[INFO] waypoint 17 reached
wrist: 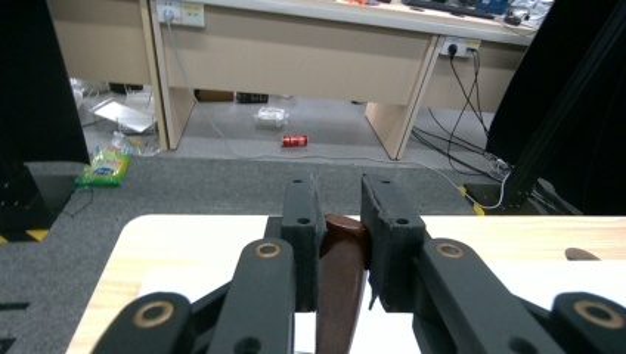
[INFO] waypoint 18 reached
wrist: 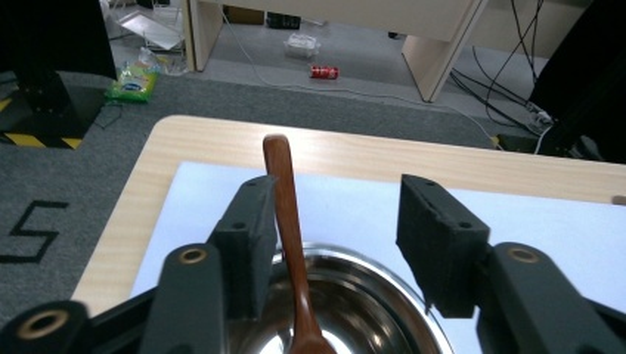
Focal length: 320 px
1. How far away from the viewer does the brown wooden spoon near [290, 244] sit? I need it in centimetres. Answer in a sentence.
Relative to the camera, the brown wooden spoon near [290, 244] sits at a depth of 17.6 cm.
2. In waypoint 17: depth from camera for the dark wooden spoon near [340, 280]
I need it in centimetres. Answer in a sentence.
The dark wooden spoon near [340, 280] sits 9.2 cm from the camera.
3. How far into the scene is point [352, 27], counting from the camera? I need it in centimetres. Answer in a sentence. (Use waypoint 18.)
The depth at point [352, 27] is 222.8 cm.
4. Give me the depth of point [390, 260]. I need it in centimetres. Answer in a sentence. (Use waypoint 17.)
Point [390, 260] sits 7.7 cm from the camera.
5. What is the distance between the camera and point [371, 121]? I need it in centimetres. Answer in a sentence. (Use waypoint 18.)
The range from the camera to point [371, 121] is 151.3 cm.
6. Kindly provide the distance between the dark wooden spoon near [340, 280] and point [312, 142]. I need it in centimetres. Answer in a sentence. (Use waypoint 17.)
Measured in 3D, the distance from the dark wooden spoon near [340, 280] to point [312, 142] is 177.9 cm.
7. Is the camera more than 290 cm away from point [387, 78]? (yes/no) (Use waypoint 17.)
No.
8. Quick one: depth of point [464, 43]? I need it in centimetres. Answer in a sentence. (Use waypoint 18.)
Judging by eye, point [464, 43] is 147.1 cm from the camera.
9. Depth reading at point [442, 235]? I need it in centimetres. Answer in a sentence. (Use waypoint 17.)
Judging by eye, point [442, 235] is 39.9 cm from the camera.
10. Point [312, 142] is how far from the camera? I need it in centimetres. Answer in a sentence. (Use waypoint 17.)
The distance between the lens and point [312, 142] is 185.5 cm.
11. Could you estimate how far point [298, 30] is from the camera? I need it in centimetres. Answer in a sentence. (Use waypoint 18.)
The distance between the lens and point [298, 30] is 206.1 cm.
